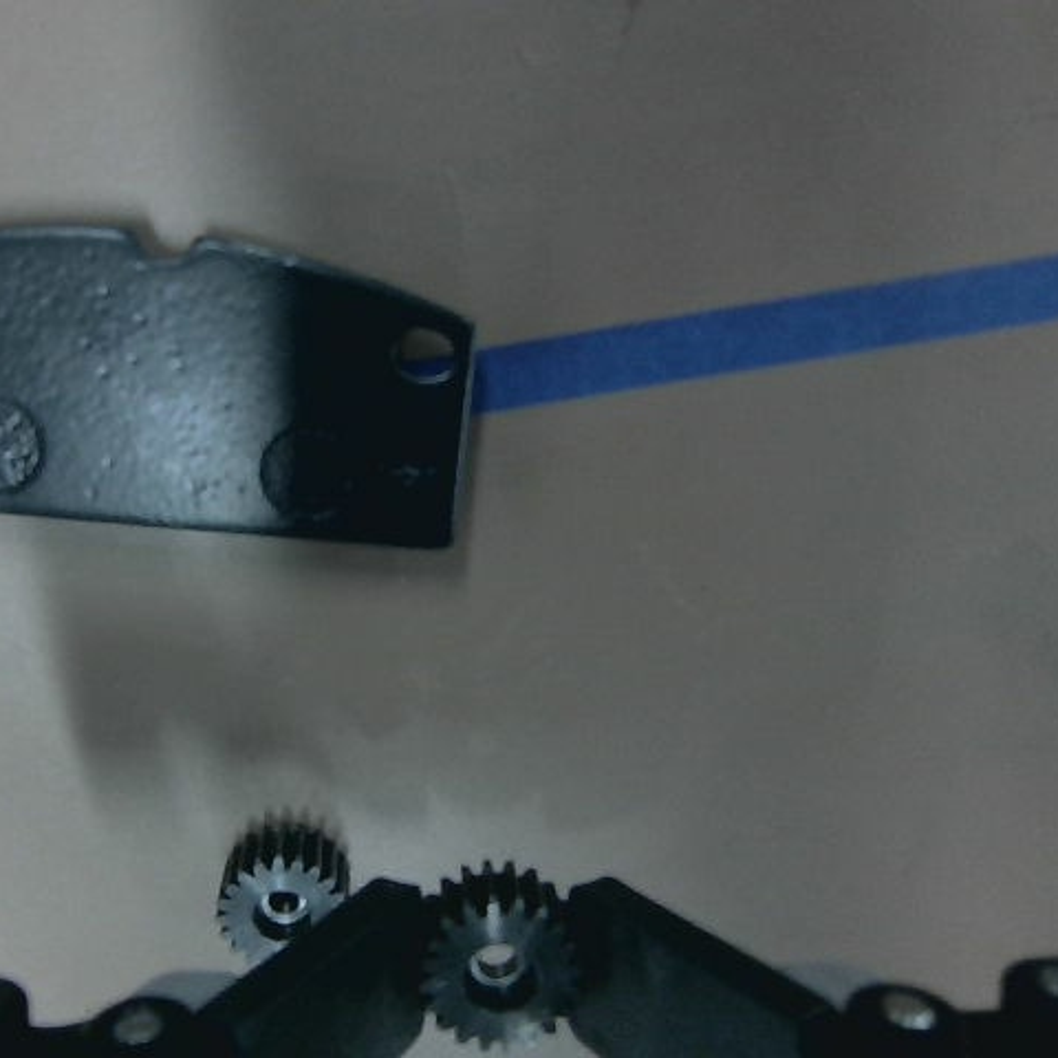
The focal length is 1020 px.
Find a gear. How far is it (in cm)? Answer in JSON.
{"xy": [501, 970], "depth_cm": 13.3}
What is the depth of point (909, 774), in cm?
17.9
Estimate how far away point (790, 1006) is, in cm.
10.4
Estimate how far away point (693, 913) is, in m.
0.184
